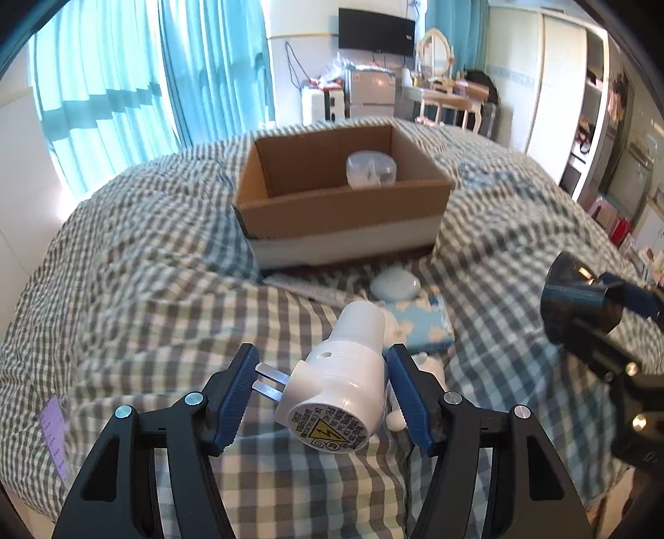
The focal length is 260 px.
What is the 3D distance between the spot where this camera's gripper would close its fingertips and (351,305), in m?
0.05

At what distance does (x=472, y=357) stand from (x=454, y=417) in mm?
145

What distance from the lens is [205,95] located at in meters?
1.58

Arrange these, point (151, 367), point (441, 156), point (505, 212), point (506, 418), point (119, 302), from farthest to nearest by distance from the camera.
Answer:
point (441, 156) > point (505, 212) > point (119, 302) > point (151, 367) > point (506, 418)

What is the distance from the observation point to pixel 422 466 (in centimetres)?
13.6

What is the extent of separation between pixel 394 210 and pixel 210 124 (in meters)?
2.34

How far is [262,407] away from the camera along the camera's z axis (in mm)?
142

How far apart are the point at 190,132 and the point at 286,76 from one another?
98.0cm

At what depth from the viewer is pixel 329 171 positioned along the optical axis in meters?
0.38

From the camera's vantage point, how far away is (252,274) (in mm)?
290

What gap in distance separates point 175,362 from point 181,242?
0.18 metres

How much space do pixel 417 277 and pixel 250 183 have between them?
223 mm

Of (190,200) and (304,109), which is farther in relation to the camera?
(304,109)

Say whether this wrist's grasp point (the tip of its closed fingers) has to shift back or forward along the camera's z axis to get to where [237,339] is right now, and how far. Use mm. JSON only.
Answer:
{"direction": "forward", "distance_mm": 39}

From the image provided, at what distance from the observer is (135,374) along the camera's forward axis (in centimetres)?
13.0

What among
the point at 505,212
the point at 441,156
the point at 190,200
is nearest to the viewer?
the point at 505,212

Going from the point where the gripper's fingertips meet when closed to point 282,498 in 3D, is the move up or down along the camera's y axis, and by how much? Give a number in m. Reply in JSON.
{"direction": "down", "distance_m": 0.076}

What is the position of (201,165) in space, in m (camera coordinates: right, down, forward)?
(-0.277, -0.274, 0.493)

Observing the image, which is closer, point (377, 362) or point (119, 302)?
point (377, 362)

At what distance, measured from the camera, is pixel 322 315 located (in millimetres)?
229

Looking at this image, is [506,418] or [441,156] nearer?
[506,418]

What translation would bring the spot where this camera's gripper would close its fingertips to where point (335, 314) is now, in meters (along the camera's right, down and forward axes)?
(0.012, -0.007, 0.108)

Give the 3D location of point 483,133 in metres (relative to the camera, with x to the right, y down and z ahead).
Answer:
(1.649, -1.549, 1.886)

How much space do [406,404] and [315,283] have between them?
0.647ft

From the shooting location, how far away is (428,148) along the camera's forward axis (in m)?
0.55

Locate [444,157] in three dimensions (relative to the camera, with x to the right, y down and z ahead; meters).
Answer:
(0.293, -0.306, 0.508)

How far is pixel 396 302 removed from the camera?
9.82 inches
